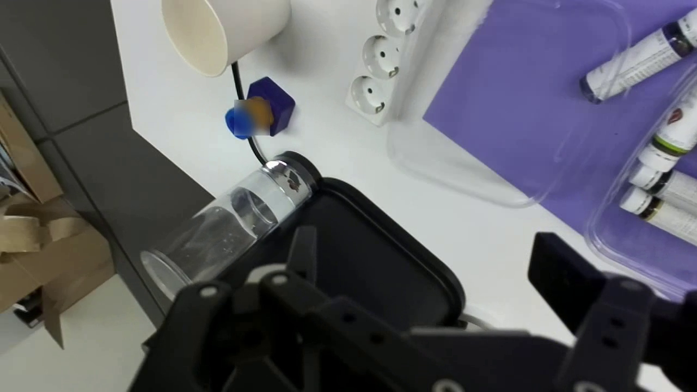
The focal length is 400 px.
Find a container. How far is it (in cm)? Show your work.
Location: (531, 150)
Edges: (387, 149), (642, 149)
Size in the image = 642 - 387 = 255 px
True size ~ 24.0 cm
Depth = focal length * true size / size in the image = 400 * 24.0 / 255 = 37.6 cm
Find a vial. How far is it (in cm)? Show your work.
Location: (659, 50)
Edges: (635, 44), (653, 74)
Size in the image = sqrt((653 - 635)**2 + (74 - 44)**2) = 35 px
True size ~ 2.3 cm
Depth = focal length * true size / size in the image = 400 * 2.3 / 35 = 26.3 cm
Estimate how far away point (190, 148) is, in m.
0.739
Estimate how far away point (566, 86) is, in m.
0.322
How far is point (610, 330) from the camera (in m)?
0.089
